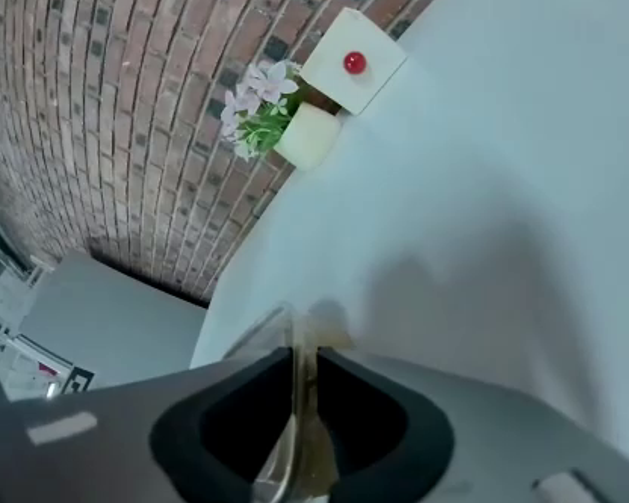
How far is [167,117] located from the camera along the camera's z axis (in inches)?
16.32

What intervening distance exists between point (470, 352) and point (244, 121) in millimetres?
396

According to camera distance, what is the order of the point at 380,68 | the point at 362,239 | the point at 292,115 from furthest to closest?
the point at 292,115, the point at 380,68, the point at 362,239

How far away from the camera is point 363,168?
24.2 centimetres

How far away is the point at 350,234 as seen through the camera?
0.22 m

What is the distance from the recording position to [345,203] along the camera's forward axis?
25.2cm

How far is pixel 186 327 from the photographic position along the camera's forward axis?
94.4cm

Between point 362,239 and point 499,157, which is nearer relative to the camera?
point 499,157

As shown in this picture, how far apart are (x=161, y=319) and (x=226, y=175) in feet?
2.50

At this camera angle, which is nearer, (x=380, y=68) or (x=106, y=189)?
(x=380, y=68)

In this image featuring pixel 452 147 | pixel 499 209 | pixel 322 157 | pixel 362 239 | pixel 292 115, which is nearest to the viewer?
pixel 499 209

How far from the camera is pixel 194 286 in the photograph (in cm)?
101.3

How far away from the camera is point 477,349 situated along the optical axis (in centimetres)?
9.0

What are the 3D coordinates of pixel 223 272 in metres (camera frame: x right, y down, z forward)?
(-0.353, 0.084, 0.846)

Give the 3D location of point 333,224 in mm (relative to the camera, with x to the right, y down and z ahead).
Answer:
(22, -31, 258)

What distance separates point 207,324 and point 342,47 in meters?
0.78

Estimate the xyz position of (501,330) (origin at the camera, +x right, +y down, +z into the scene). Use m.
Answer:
(0.083, 0.036, 0.084)

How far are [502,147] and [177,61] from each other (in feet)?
1.77

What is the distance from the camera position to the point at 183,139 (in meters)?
0.46

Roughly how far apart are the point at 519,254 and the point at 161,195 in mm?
773

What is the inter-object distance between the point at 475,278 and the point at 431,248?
0.04 m

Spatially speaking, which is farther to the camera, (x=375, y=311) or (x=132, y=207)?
(x=132, y=207)

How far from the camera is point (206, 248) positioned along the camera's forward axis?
77.9 centimetres
